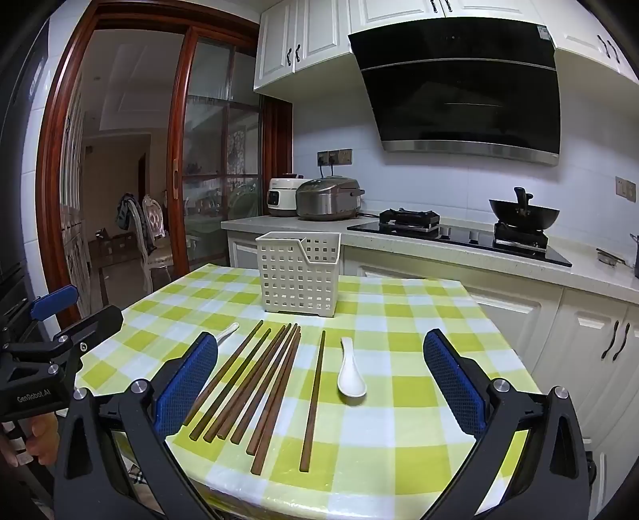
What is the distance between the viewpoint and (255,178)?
162.2 cm

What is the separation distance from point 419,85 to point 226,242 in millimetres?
1429

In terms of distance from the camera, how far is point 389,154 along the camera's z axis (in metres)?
1.23

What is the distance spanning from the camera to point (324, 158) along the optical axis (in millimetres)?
1484

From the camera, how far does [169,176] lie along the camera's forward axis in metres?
1.10

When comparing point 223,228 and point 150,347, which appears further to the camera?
point 223,228

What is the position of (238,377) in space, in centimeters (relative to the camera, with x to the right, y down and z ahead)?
(-11.2, 15.2, 29.4)

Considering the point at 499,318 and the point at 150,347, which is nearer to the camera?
the point at 150,347

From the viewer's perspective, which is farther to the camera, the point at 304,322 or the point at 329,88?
the point at 329,88

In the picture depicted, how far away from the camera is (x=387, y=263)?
0.76 meters

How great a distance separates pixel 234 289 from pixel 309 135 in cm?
132.2

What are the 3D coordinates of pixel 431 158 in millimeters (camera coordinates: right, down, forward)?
(566, -543, 1090)

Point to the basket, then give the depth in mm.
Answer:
[300, 276], 449 mm

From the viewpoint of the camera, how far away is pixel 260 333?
40.6cm

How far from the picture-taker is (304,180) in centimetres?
137.5

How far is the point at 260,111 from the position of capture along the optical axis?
1.49 metres

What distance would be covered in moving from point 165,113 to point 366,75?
4.52 meters

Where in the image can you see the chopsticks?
[254,378]

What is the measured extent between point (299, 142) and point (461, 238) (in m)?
1.31
